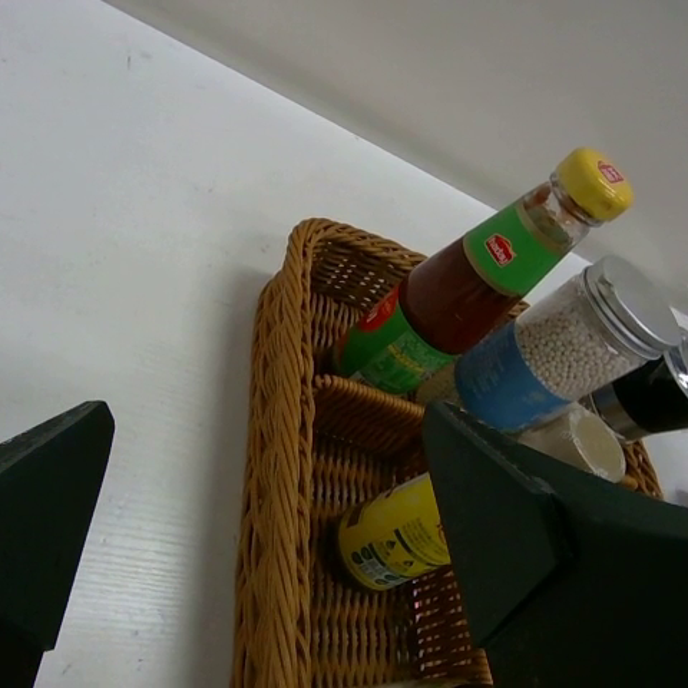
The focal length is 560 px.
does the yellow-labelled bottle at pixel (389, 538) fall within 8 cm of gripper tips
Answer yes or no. no
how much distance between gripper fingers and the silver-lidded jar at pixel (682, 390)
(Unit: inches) 11.0 in
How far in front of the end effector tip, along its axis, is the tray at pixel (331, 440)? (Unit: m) 0.087 m
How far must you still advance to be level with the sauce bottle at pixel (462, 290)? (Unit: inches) 4.4 in
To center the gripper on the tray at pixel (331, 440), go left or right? right
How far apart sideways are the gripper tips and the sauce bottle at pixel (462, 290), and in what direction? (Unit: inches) right 3.6 in
